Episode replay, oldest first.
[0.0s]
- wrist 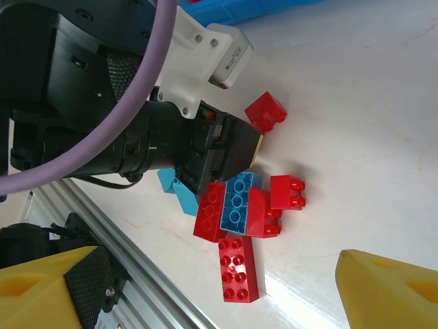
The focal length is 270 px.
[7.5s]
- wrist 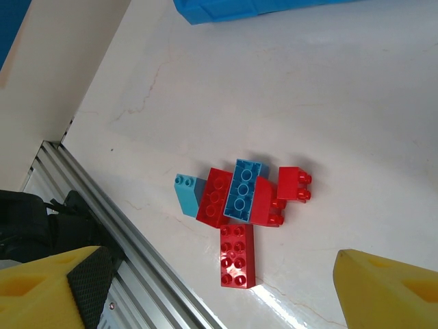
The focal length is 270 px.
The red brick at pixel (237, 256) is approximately 3.6 cm in width.
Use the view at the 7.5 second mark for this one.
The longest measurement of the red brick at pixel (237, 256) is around 6.2 cm.
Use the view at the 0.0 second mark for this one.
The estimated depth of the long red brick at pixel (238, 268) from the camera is 27.3 cm.
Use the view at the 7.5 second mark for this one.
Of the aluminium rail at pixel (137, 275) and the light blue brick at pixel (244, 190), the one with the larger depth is the aluminium rail.
